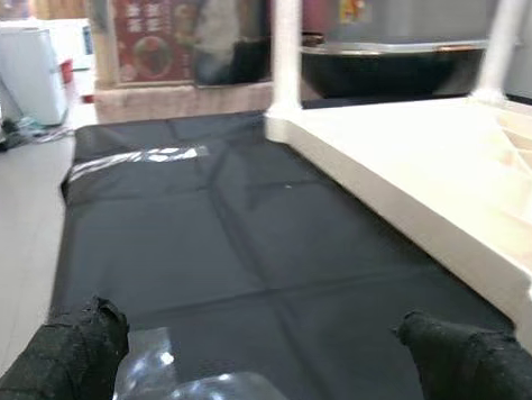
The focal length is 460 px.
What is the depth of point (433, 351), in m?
0.09
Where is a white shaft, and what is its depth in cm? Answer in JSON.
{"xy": [500, 62], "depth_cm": 67.2}
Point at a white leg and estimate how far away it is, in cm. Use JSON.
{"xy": [283, 25], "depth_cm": 58.7}
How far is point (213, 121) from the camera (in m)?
0.76
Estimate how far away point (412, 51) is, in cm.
77.6
